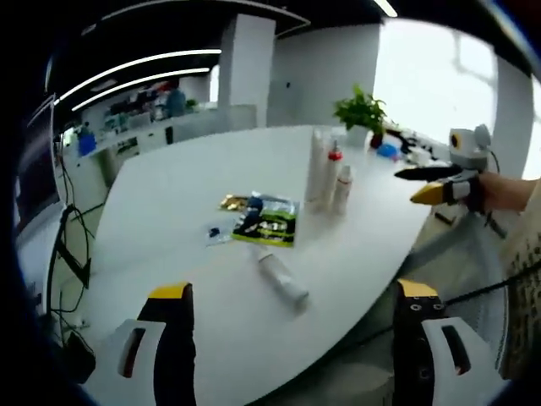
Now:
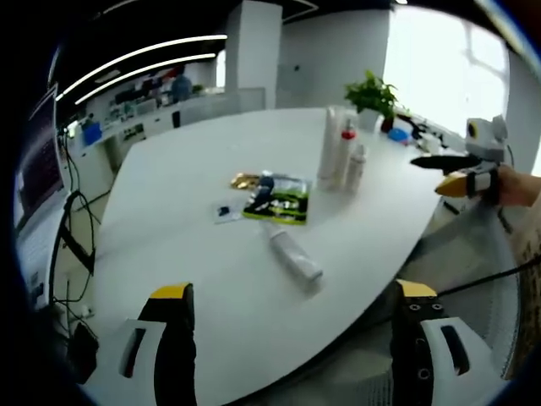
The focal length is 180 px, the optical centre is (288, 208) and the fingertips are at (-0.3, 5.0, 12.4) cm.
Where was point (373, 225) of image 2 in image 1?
[359, 245]
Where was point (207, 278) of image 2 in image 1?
[199, 298]
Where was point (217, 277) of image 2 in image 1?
[208, 297]
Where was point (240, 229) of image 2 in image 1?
[229, 251]
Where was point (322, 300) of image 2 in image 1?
[309, 320]
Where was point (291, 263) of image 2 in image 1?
[278, 285]
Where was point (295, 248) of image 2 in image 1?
[282, 270]
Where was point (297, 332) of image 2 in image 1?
[286, 350]
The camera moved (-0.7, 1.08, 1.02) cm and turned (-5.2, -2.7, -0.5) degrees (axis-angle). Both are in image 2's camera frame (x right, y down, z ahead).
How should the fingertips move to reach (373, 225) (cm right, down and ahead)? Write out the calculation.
Same point in image 1: (359, 245)
Lens distortion: small
Corrected for the turn = (359, 245) rotated by (5.2, 2.7, 0.5) degrees = (368, 229)
Shift in x = 368 - 373 = -5 px, too small to triangulate
Depth by eye ~ 31.7 cm
Right of the camera ~ 16.3 cm
Down from the camera ~ 3.3 cm
Offset = (right, down, depth) - fingertips = (16.3, 3.3, 31.7) - (-0.3, 5.0, 12.4) = (16.6, -1.7, 19.3) cm
Between the fingers? no
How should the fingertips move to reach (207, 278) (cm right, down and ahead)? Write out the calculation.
Same point in image 1: (199, 298)
Lens distortion: too large to triangulate
Depth by eye ~ 21.9 cm
Right of the camera ~ -11.3 cm
Down from the camera ~ 9.8 cm
Offset = (right, down, depth) - fingertips = (-11.3, 9.8, 21.9) - (-0.3, 5.0, 12.4) = (-11.0, 4.8, 9.5) cm
Between the fingers? no
